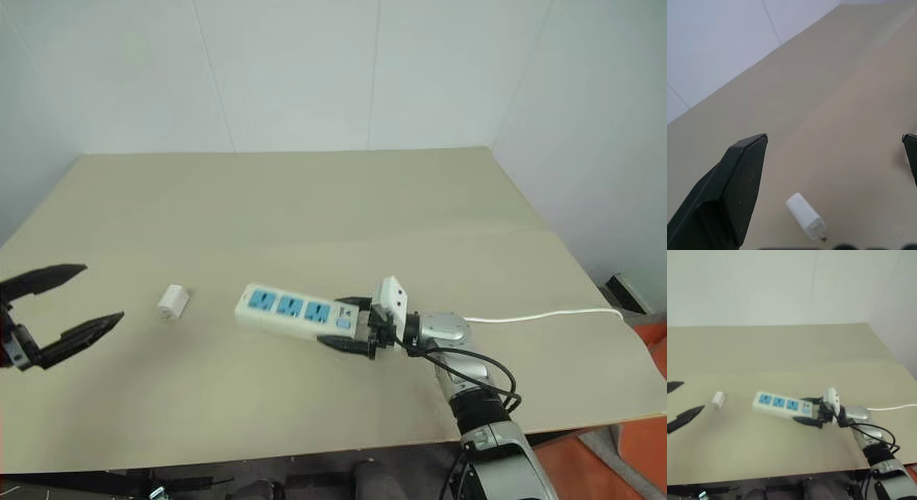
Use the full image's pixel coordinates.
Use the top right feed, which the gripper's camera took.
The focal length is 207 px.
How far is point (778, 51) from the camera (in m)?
0.705
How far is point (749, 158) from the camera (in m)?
0.077
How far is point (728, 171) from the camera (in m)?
0.065
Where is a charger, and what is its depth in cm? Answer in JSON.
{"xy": [804, 216], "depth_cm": 22.7}
